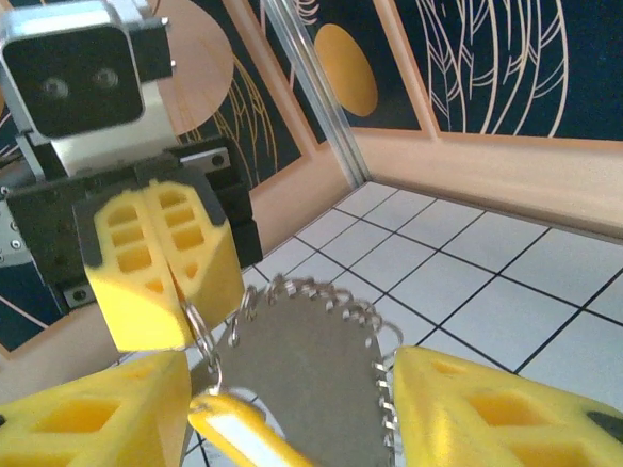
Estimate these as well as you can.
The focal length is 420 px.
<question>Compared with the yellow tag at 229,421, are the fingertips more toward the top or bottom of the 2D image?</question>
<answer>top</answer>
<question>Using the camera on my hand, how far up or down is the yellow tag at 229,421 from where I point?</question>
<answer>33 mm down</answer>
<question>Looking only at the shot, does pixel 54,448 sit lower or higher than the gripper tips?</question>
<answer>lower</answer>
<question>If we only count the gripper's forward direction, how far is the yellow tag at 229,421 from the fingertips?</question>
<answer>about 12 mm</answer>
